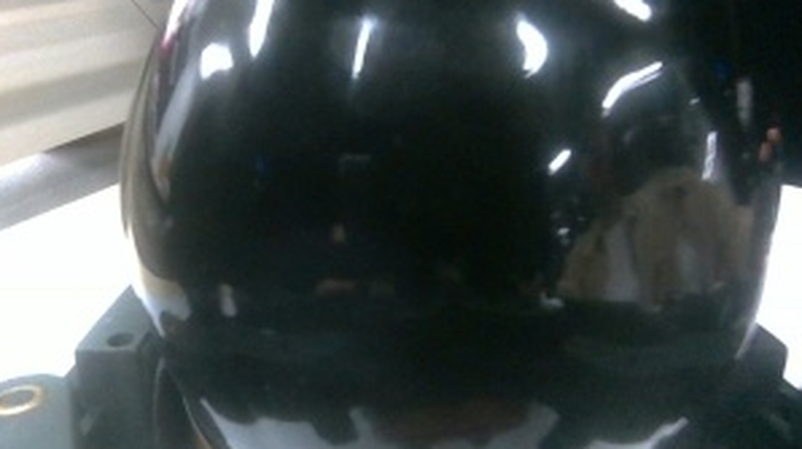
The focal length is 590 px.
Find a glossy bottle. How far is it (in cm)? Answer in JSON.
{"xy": [450, 181], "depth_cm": 4.8}
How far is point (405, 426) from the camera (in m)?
0.057
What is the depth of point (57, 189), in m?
1.674
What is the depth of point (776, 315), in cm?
28.8
